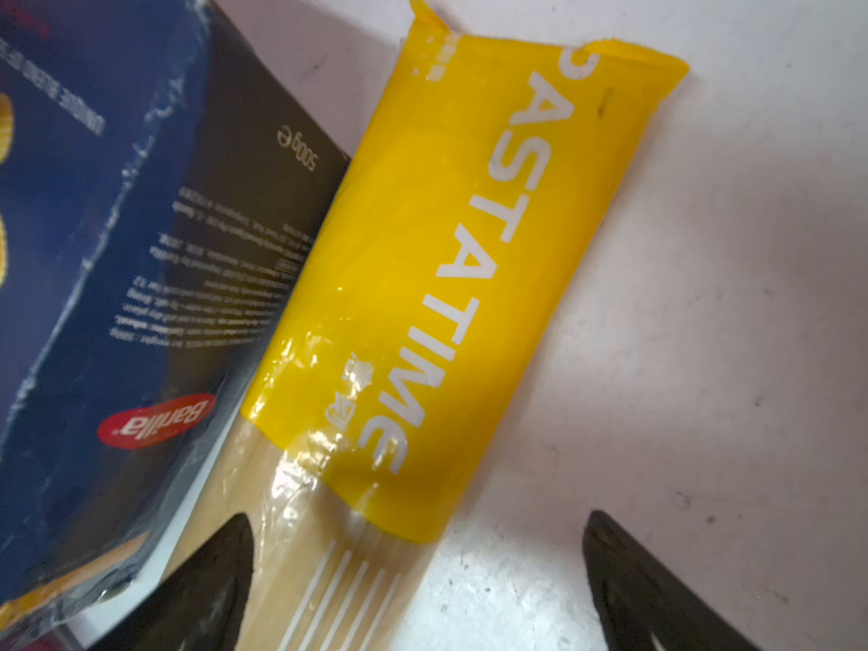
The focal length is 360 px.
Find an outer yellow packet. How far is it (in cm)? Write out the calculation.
Pixel: (489, 166)
Edges: (316, 475), (545, 45)
Span in the image = √((545 − 316)² + (475 − 45)²) = 487 px
True span ≈ 13.7 cm
Distance from the camera = focal length × true span ÷ span in the image = 360 × 13.7 ÷ 487 = 10.1 cm
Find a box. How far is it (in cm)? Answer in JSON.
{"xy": [127, 177], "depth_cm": 7.7}
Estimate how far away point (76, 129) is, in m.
0.08
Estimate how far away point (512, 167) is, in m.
0.10
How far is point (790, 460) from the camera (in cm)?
10.5
